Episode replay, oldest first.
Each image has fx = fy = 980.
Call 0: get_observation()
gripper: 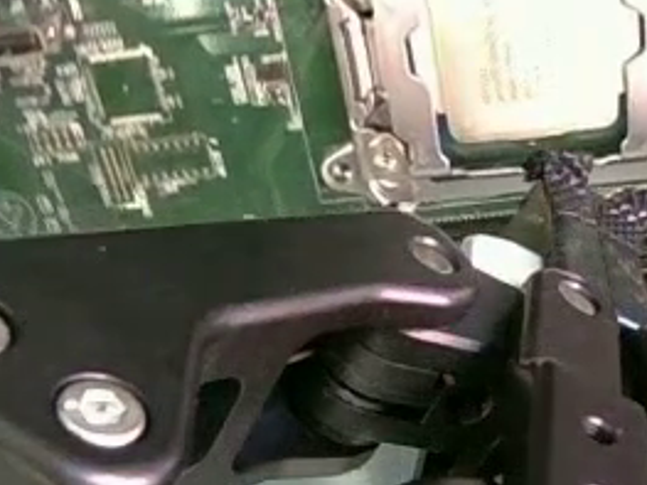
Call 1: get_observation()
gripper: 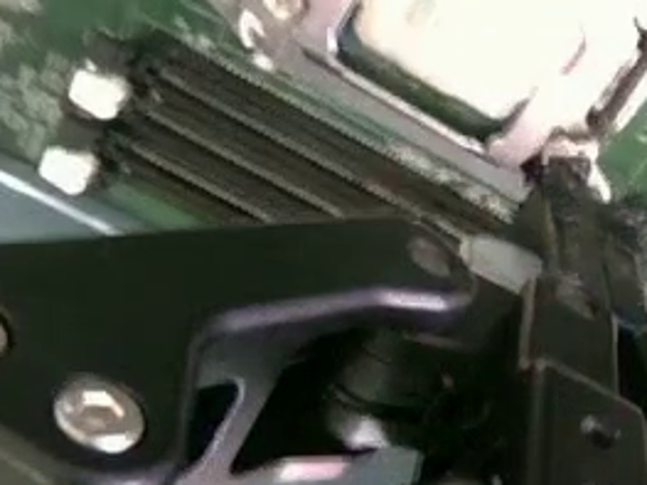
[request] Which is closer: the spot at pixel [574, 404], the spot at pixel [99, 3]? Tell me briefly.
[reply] The spot at pixel [574, 404].
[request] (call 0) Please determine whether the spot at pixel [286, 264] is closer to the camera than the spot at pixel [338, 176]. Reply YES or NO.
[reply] YES.
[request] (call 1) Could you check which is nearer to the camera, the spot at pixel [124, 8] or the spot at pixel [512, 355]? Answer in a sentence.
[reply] That would be the spot at pixel [512, 355].
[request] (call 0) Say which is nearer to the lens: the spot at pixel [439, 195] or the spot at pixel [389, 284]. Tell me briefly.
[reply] Closer: the spot at pixel [389, 284]
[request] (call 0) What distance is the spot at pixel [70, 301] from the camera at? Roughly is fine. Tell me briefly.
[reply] Depth: 0.08 metres.
